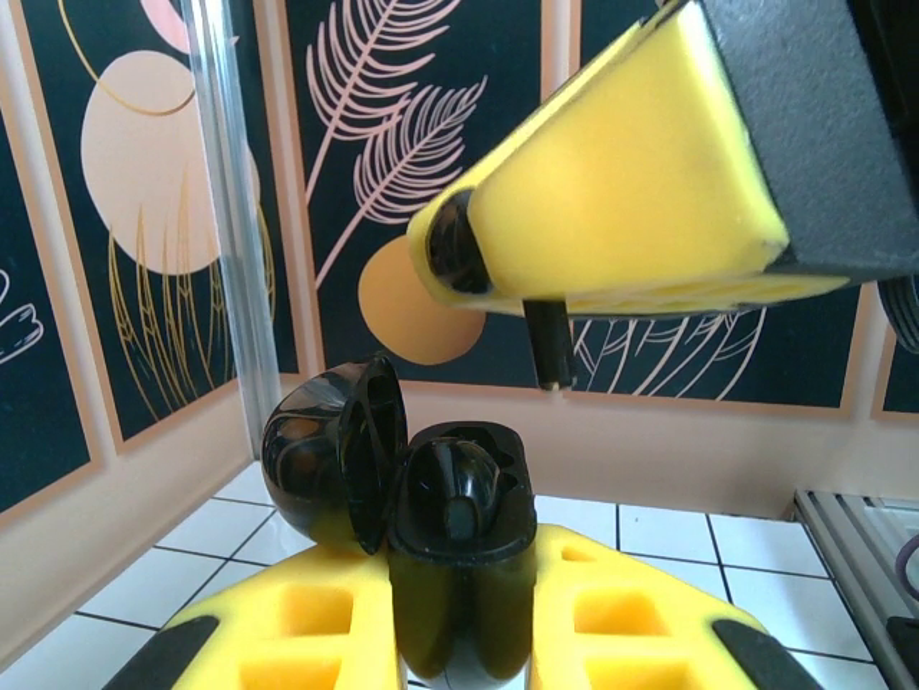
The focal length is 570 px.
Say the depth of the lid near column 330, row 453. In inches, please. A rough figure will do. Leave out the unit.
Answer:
3
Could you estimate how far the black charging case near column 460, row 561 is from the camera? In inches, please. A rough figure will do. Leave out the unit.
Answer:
3
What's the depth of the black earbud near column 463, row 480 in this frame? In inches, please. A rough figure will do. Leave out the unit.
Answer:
3
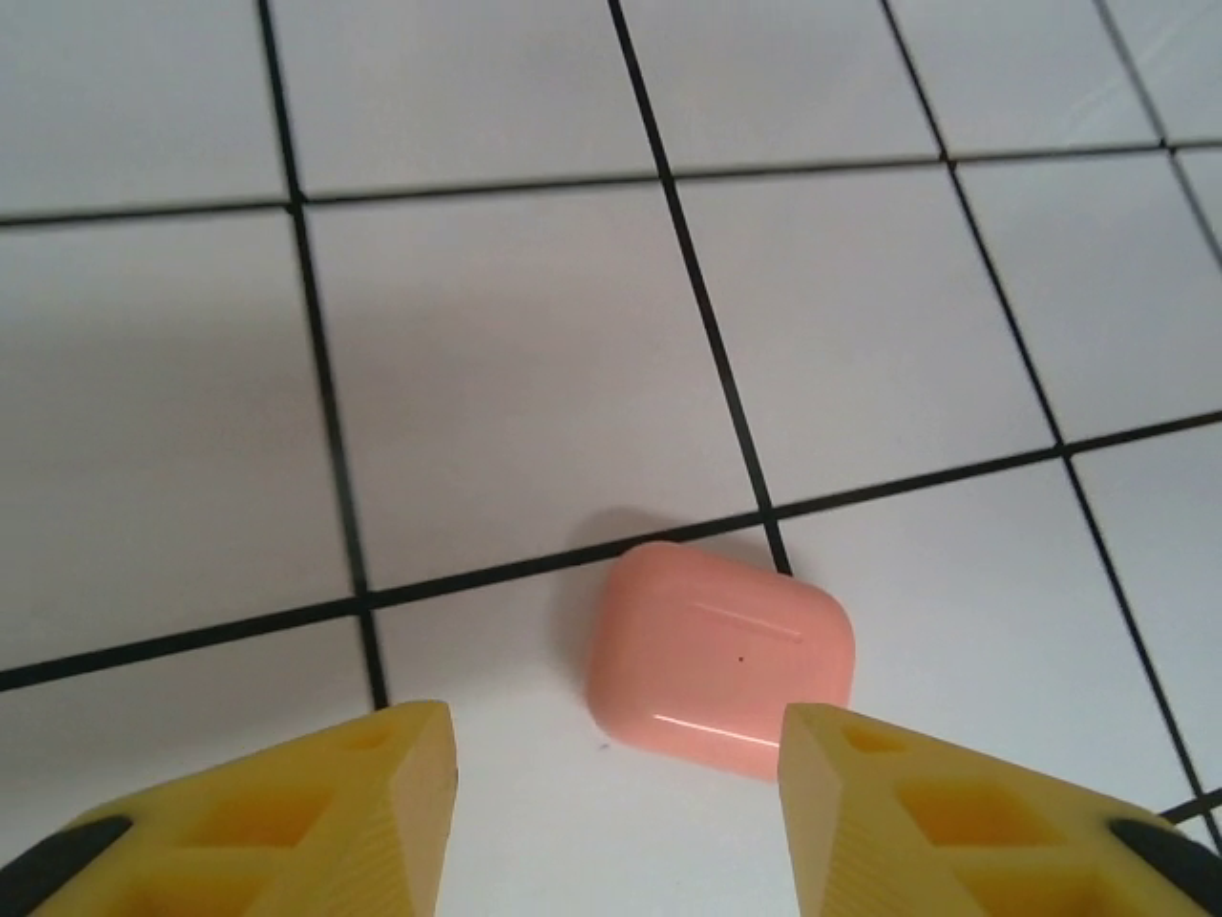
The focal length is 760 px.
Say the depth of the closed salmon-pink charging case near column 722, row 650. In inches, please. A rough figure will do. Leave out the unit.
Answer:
6
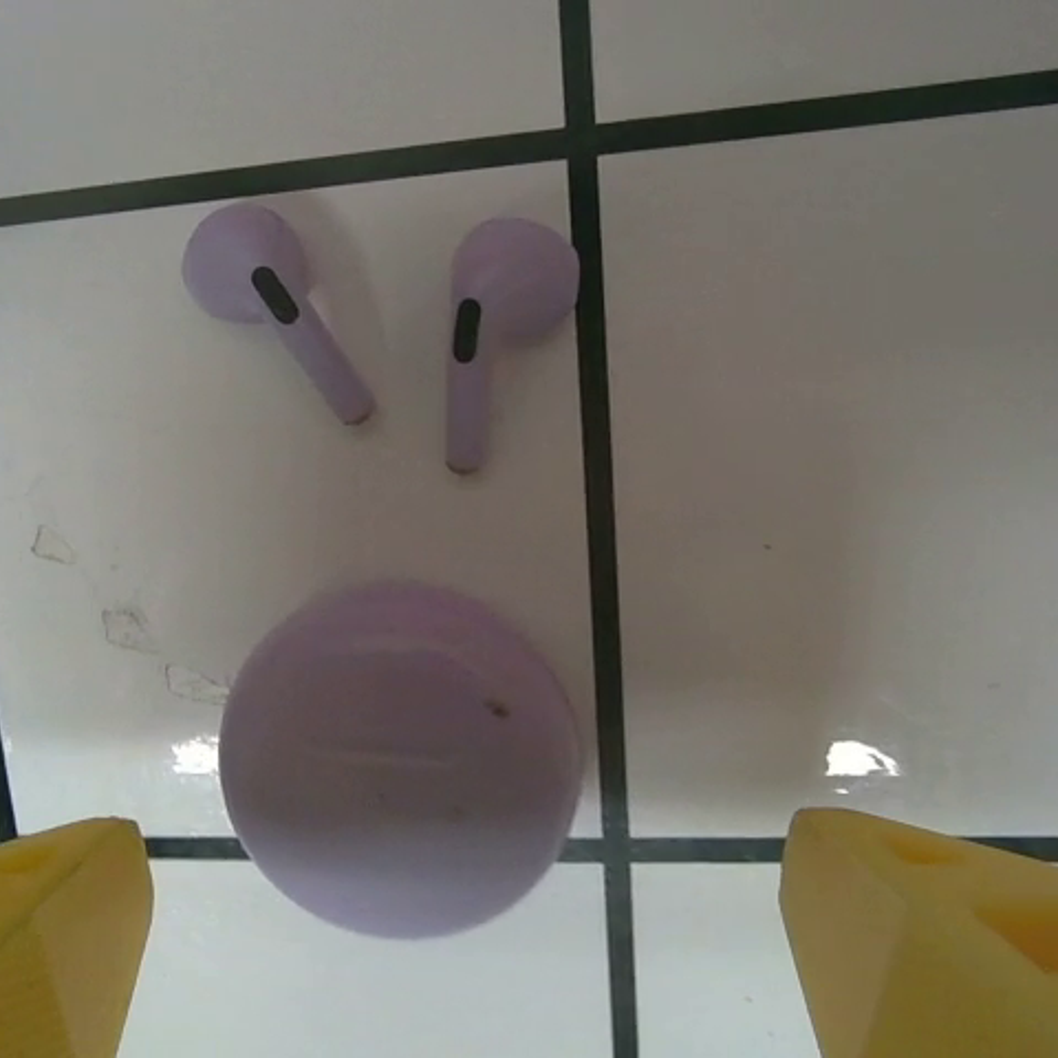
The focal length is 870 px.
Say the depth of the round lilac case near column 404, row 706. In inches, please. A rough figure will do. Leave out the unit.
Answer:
4
